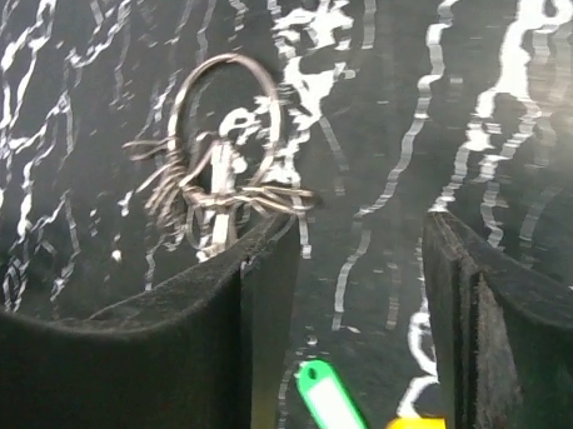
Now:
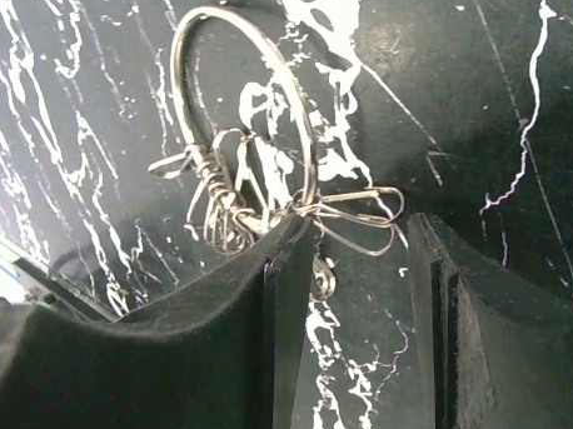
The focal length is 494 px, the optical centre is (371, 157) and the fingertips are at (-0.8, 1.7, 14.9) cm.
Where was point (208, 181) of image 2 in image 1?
[171, 165]
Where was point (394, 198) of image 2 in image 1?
[307, 199]
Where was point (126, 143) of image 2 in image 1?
[102, 126]
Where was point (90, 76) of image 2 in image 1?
[99, 70]
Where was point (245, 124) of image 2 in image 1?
[221, 133]
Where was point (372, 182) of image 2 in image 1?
[299, 186]
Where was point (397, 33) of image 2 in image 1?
[346, 105]
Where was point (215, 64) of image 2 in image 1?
[219, 91]
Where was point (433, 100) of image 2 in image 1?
[353, 146]
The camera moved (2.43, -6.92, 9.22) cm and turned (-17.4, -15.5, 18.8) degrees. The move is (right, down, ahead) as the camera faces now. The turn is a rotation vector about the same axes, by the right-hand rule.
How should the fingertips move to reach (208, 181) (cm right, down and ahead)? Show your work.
Match in image 1: (171, 165)
Lens distortion: small
Corrected for the turn = (171, 165) rotated by (17.4, 15.5, -18.8) degrees = (299, 59)
Disparity in y = 59 - 181 = -122 px
Pixels from centre = 59 - 157 = -98 px
Depth = (focal length * move down - pixels from centre * move ahead) / disparity = (494 * (-6.92) - (-98) * 9.22) / (-122) = (-3418.48 - (-903.56)) / (-122) = -2514.92 / (-122) = 20.6 cm
Right of the camera = (x - centre x) * depth / focal length = (208 - 371) * 20.6 / 494 = -6.8 cm
Down from the camera = (y - centre y) * depth / focal length = (181 - 157) * 20.6 / 494 = 1.0 cm
From the fingertips = (right, down, depth) - fingertips = (-6.8, 1.0, 20.6) - (-0.8, 1.7, 14.9) = (-6.0, -0.7, 5.7) cm
Is that point where the fingertips would close? no
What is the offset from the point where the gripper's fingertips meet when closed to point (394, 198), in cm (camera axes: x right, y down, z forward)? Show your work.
Match in image 1: (307, 199)
Lens distortion: small
Corrected for the turn = (307, 199) rotated by (17.4, 15.5, -18.8) degrees = (432, 45)
Disparity in y = 45 - 198 = -153 px
Pixels from centre = 45 - 157 = -112 px
Depth = (focal length * move down - pixels from centre * move ahead) / disparity = (494 * (-6.92) - (-112) * 9.22) / (-153) = (-3418.48 - (-1032.64)) / (-153) = -2385.84 / (-153) = 15.6 cm
Right of the camera = (x - centre x) * depth / focal length = (394 - 371) * 15.6 / 494 = 0.7 cm
Down from the camera = (y - centre y) * depth / focal length = (198 - 157) * 15.6 / 494 = 1.3 cm
From the fingertips = (right, down, depth) - fingertips = (0.7, 1.3, 15.6) - (-0.8, 1.7, 14.9) = (1.5, -0.4, 0.7) cm
Is that point where the fingertips would close? maybe
